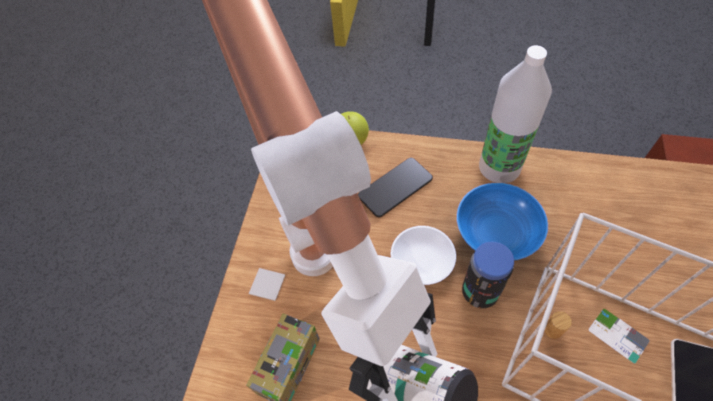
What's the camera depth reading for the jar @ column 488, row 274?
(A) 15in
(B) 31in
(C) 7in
(B)
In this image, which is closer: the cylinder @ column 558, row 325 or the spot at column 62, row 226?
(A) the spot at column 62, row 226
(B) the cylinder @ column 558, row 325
(B)
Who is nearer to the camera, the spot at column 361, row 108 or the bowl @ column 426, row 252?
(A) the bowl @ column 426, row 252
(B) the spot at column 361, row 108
(A)
